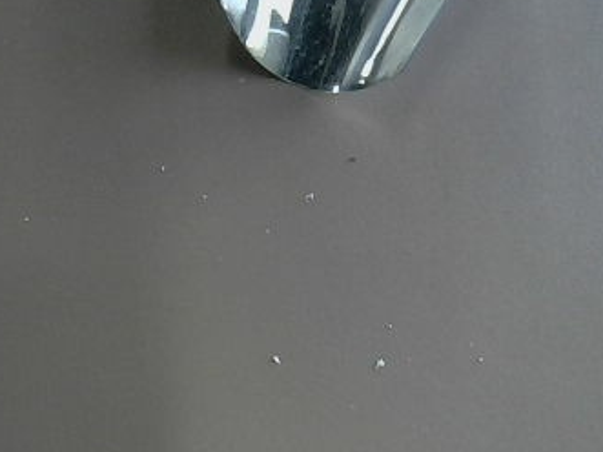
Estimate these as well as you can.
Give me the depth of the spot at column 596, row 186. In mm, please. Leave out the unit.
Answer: 321
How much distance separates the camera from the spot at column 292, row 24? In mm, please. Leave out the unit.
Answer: 304
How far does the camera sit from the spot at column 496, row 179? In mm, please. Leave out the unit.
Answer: 320
